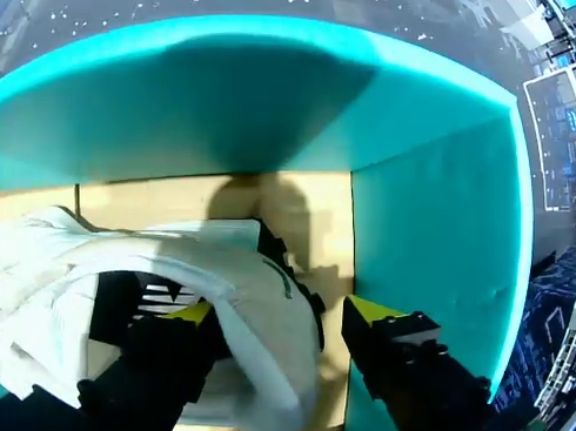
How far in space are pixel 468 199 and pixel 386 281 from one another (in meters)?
0.08

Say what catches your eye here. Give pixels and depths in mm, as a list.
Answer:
- teal cardboard shoebox (255,102): 61 mm

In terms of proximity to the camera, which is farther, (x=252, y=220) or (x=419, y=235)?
(x=252, y=220)

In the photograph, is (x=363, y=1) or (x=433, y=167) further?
(x=363, y=1)

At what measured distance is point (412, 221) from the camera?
0.387 feet

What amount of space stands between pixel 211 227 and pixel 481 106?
0.15 metres

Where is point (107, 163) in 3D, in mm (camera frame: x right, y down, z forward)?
(-91, -26, 100)

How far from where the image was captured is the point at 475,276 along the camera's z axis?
0.248 ft

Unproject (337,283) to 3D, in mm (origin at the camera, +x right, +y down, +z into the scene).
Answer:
(38, 52, 183)

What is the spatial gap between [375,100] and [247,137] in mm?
50

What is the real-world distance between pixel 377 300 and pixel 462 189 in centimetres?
9.8

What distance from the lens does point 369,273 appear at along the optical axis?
0.533ft

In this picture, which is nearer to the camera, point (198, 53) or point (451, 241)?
point (198, 53)

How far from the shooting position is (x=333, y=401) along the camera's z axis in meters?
0.18

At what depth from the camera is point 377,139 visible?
96 mm

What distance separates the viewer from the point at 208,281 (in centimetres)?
7.6

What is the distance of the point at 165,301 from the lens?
0.12 metres

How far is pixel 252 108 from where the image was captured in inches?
2.56
